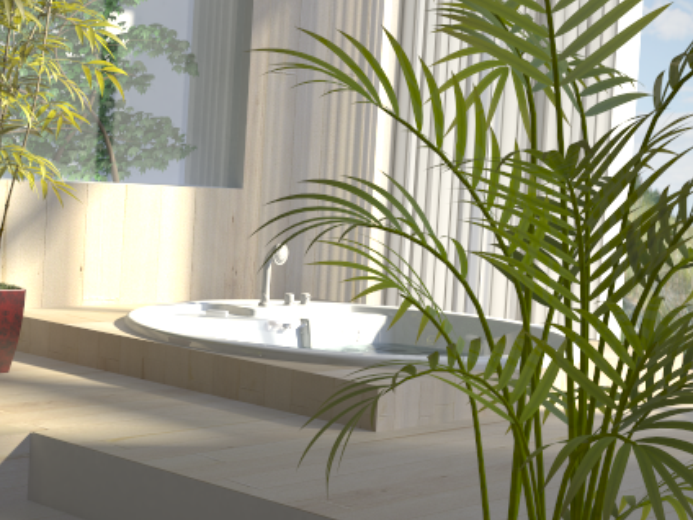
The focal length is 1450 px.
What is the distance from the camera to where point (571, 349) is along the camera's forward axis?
167 centimetres

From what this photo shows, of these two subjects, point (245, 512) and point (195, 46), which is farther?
point (195, 46)

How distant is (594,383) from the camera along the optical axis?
62.3 inches

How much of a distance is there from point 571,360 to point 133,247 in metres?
4.07

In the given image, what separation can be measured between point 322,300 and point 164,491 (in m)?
3.01

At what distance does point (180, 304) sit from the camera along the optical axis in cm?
539

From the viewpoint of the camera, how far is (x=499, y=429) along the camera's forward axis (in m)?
4.09

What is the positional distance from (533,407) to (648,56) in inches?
545

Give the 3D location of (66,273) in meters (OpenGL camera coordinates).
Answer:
(-1.04, -0.05, -5.35)

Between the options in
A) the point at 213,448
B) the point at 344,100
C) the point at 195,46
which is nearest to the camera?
the point at 213,448

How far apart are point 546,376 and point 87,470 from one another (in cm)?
206

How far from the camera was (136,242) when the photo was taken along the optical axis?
18.3 ft

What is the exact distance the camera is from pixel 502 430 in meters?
4.07

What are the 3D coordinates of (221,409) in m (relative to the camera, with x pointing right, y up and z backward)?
(-0.36, -0.42, -4.11)

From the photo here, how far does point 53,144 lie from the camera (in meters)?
5.31

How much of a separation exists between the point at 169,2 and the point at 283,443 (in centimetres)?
254

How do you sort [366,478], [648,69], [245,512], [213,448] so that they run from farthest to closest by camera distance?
1. [648,69]
2. [213,448]
3. [366,478]
4. [245,512]

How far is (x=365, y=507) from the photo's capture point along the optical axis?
3052 mm

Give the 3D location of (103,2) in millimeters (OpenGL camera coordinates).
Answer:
(-920, 975, -5427)

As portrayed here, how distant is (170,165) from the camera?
226 inches

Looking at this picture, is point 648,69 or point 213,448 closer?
point 213,448

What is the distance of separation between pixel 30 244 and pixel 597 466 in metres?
3.85

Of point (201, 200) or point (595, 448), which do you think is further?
point (201, 200)
